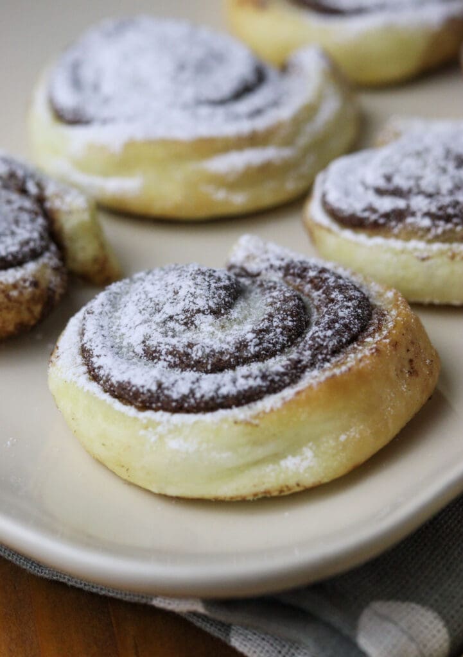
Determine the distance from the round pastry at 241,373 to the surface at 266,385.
0.006 metres.
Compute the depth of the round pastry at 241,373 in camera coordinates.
0.252 metres.
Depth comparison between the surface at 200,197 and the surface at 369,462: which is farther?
The surface at 200,197.
